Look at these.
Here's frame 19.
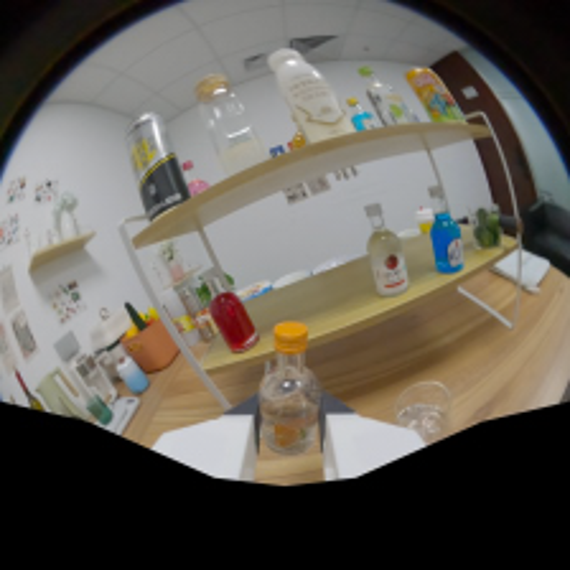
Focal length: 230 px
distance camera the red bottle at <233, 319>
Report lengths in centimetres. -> 23.3cm
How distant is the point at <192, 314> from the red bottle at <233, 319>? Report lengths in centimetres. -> 52.5cm
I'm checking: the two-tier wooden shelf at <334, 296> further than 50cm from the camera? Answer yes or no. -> no
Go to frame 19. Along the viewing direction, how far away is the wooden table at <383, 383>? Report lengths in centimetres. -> 30.1cm
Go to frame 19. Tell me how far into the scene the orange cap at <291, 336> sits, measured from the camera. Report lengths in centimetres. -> 9.4cm
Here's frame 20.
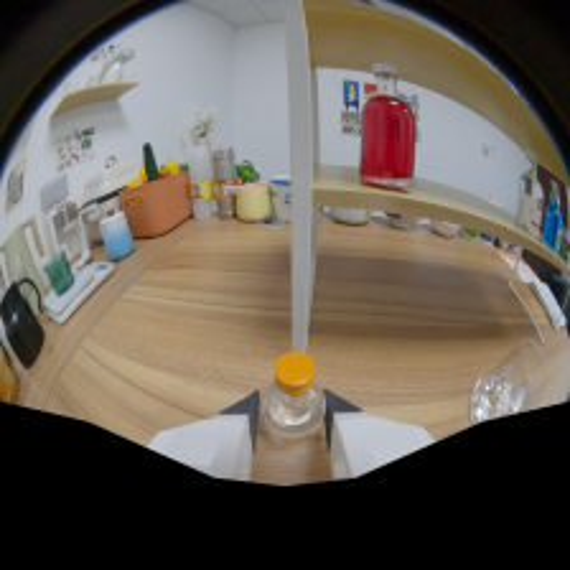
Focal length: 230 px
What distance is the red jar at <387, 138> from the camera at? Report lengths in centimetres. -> 10.1cm
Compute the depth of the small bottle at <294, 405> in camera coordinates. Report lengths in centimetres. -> 10.0cm
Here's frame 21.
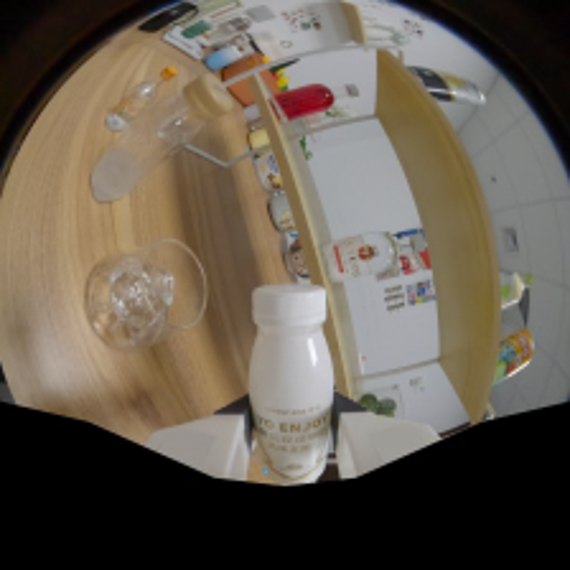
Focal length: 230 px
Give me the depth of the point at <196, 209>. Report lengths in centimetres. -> 29.3cm
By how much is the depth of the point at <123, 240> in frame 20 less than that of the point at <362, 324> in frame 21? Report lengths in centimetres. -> 158.5cm
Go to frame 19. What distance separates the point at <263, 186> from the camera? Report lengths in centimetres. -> 23.3cm
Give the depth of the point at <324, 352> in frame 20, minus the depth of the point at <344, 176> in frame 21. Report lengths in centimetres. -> -160.3cm
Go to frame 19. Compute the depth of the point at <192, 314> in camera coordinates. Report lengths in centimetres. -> 69.0cm
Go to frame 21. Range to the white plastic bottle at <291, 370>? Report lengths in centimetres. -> 9.3cm
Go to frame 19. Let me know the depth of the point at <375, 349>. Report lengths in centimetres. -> 37.9cm
